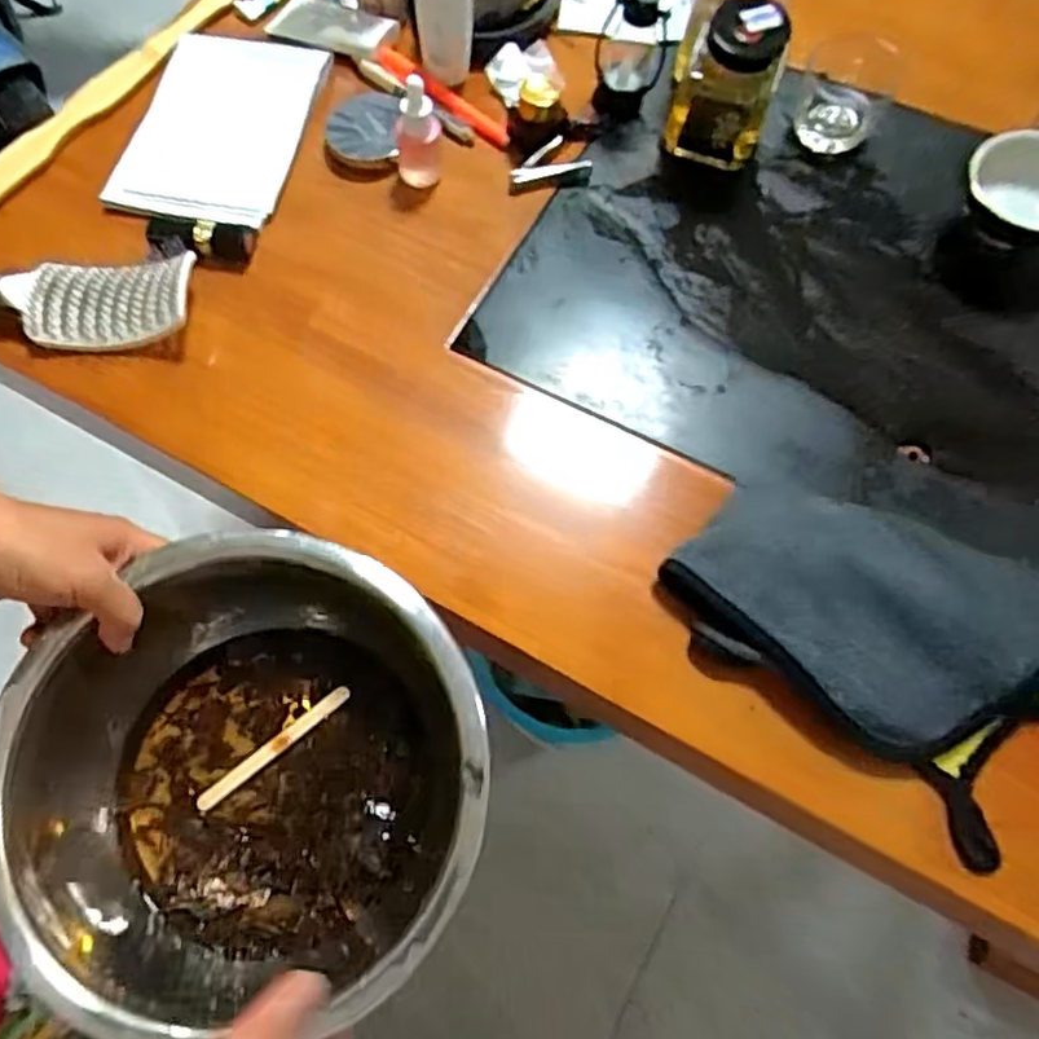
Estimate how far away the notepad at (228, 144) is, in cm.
63.6
